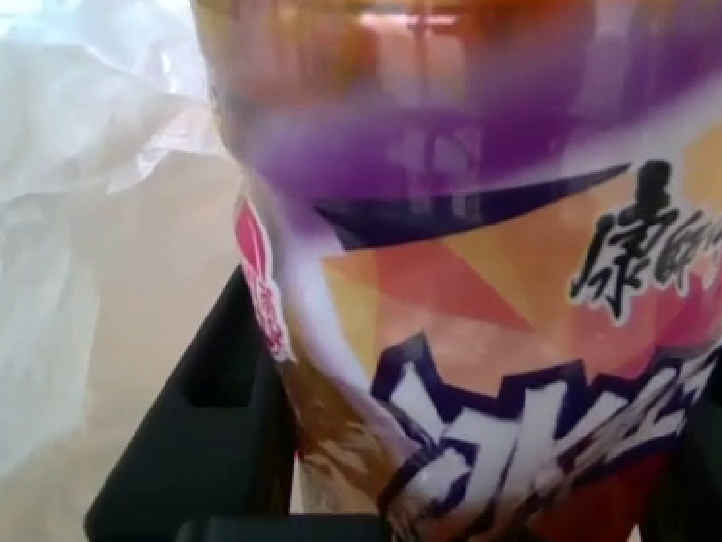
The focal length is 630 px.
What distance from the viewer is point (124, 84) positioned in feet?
0.482

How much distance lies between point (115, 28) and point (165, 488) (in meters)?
0.106

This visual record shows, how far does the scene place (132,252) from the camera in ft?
0.577

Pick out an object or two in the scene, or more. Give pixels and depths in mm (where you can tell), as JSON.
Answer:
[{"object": "bag", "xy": [0, 262], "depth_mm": 147}, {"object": "bottle", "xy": [513, 184]}]

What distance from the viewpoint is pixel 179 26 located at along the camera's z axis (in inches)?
5.67

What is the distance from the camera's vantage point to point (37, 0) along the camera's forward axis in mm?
132

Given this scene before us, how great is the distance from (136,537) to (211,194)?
12.5 centimetres

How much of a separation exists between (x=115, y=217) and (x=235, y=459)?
0.361 ft

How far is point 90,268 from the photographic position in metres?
0.167

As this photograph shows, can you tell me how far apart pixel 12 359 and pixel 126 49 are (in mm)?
74

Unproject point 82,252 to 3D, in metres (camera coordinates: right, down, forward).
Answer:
(-0.069, -0.005, 0.165)

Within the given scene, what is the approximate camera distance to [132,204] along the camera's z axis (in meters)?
0.169

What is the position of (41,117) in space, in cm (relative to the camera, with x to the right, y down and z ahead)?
(-6.8, -3.3, 14.1)

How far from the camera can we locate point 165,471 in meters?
0.075

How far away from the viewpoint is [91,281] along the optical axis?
168 millimetres
